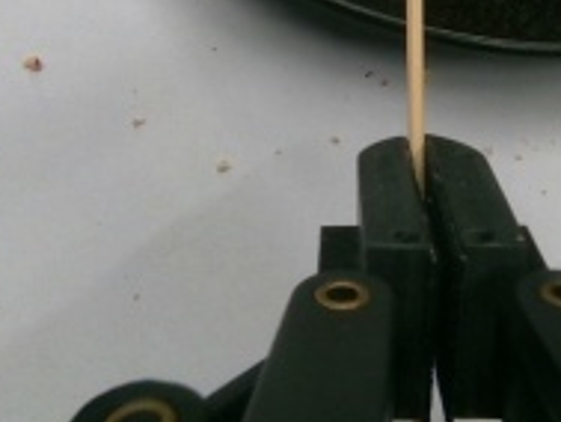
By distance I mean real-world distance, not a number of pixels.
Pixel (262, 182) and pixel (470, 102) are 2 inches apart.
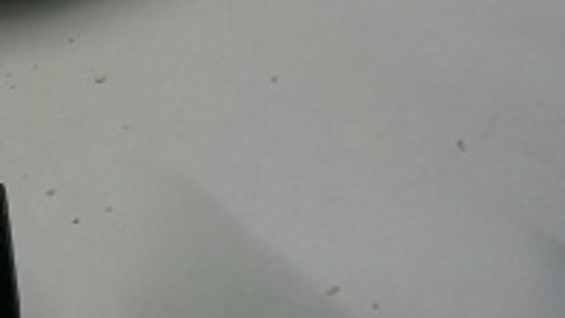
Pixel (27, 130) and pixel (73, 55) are 1 inch apart.
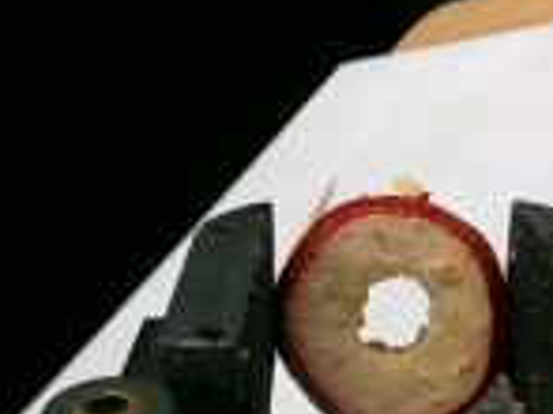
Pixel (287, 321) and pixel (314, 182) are 16 inches apart.
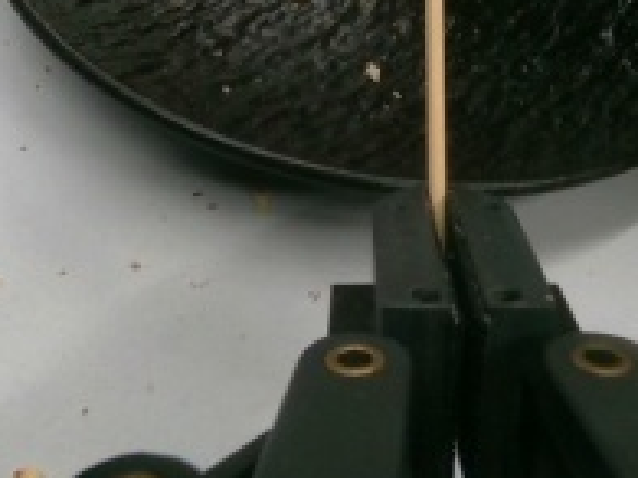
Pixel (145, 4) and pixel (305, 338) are 4 inches apart.
